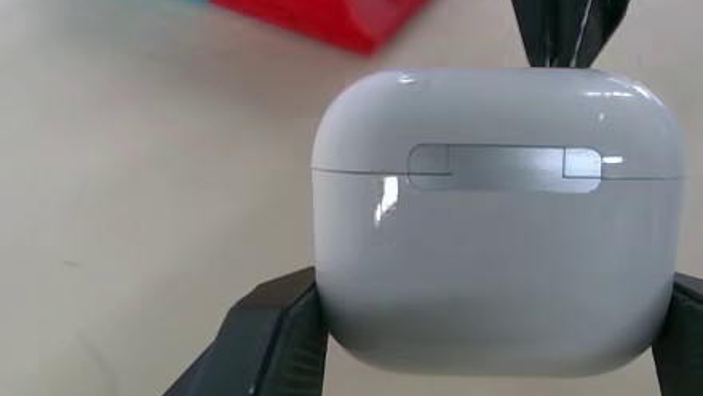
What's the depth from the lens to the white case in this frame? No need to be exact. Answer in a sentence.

The white case has a depth from the camera of 3 inches.

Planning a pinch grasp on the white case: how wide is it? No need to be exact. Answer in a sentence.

The width across the white case works out to 2 inches.

